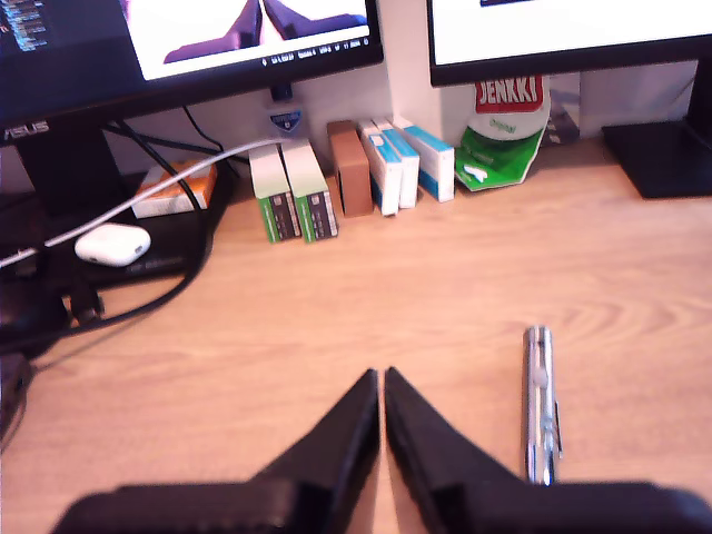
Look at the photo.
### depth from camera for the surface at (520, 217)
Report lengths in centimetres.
Its depth is about 45.2 centimetres.

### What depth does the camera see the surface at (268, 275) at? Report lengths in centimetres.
42.6 centimetres or so.

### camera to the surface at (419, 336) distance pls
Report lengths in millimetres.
336 millimetres.

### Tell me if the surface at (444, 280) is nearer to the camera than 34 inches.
Yep.

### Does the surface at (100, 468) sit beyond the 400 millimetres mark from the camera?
Nope.

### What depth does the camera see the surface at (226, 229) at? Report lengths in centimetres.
Around 51.0 centimetres.

